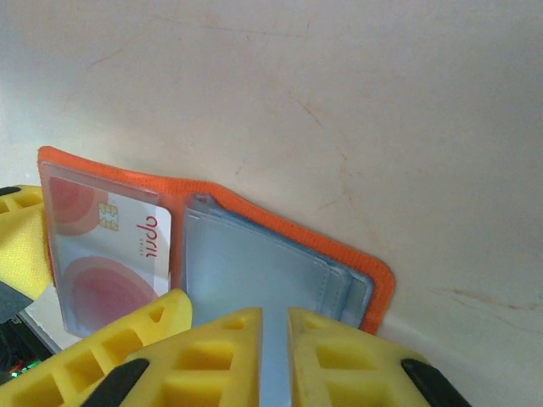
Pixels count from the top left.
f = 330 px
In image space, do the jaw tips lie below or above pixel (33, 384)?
above
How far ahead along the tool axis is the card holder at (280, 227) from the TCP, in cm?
2.7 centimeters
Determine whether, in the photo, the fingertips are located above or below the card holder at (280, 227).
below
